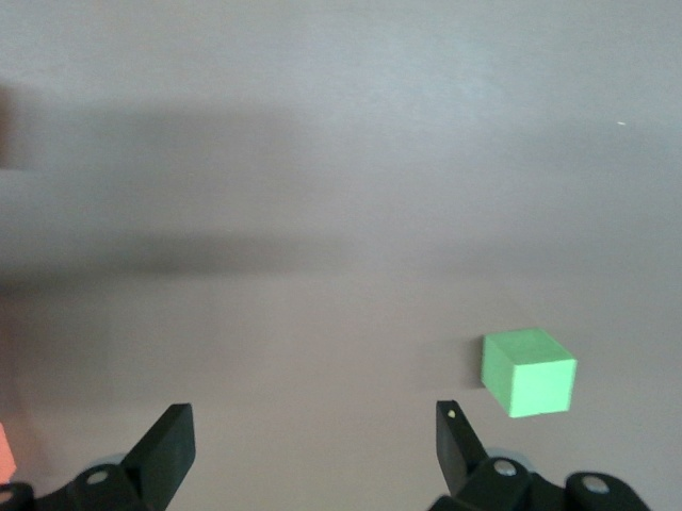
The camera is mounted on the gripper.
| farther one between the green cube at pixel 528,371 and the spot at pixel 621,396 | spot at pixel 621,396 |
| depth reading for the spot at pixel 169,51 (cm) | 30.7 |
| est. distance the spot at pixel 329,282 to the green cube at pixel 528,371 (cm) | 19.9 |
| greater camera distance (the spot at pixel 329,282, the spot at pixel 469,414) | spot at pixel 469,414 |
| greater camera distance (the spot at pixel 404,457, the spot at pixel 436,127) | spot at pixel 404,457 |
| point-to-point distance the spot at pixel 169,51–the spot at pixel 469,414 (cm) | 45.4 |
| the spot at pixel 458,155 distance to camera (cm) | 35.9 |
